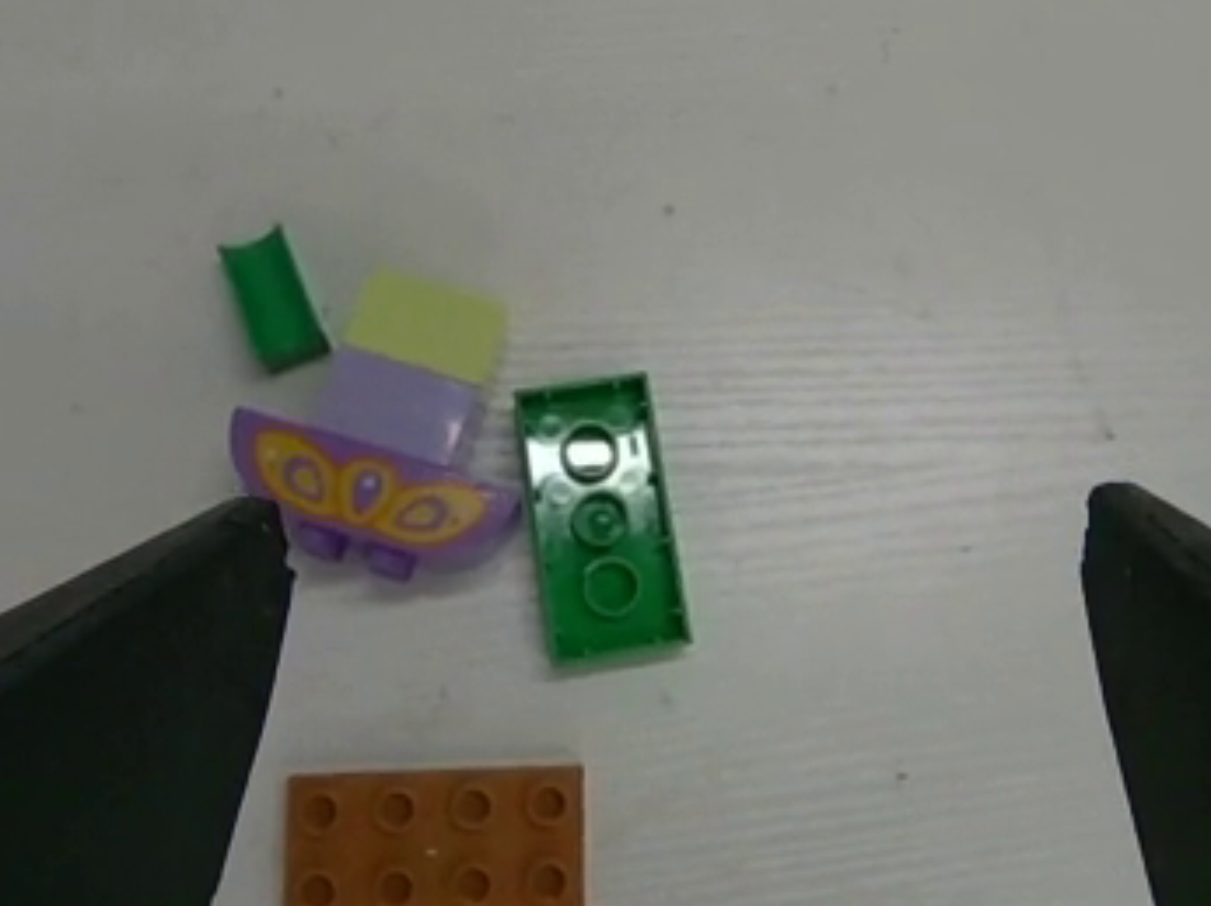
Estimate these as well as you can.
* **the small green lego at [610, 592] width, estimated:** 3.1 cm
* **the orange-brown brick at [393, 848] / the small green lego at [610, 592] distance:** 7.1 cm
* **the green brick at [425, 323] vs the small green lego at [610, 592] bigger:** The small green lego
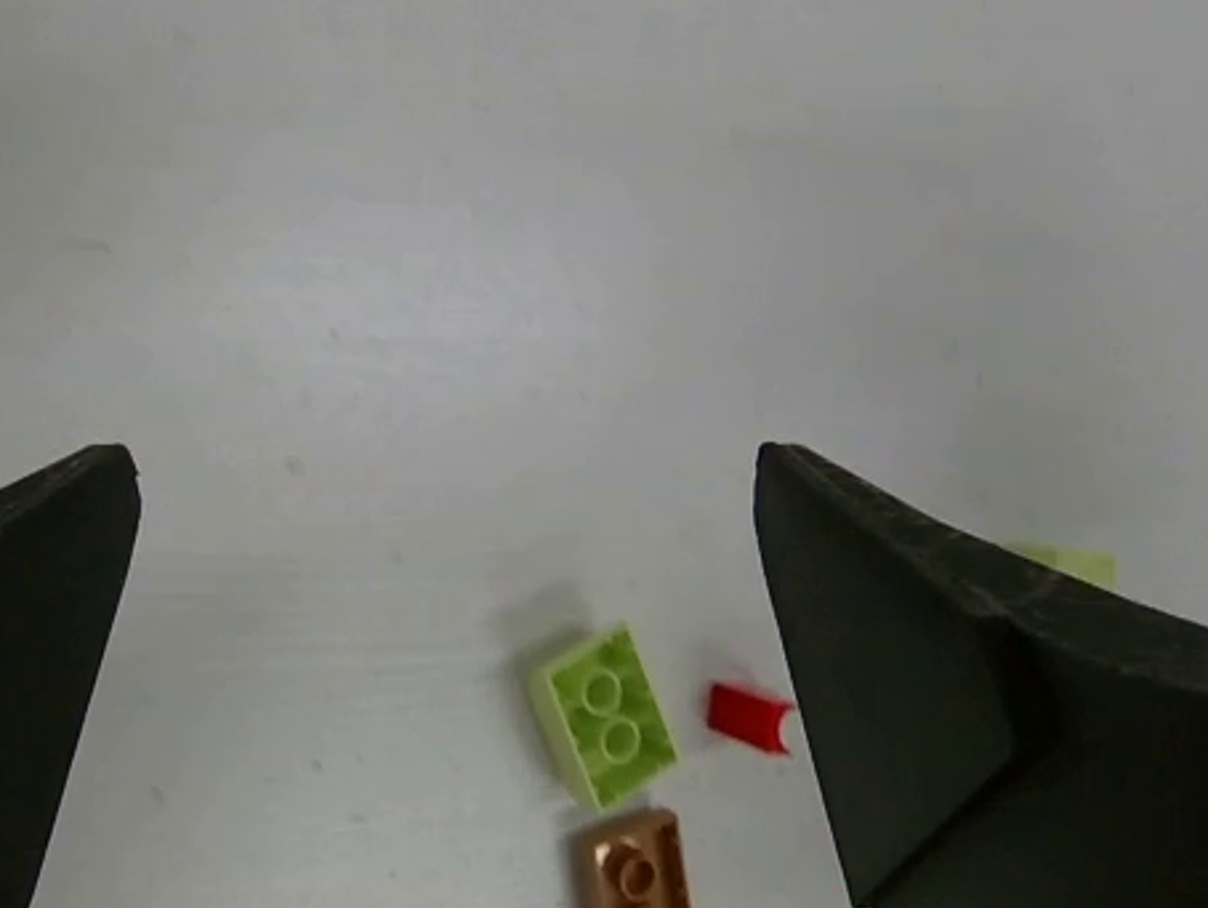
* **the green lego at [592, 696] width, estimated:** 3.5 cm
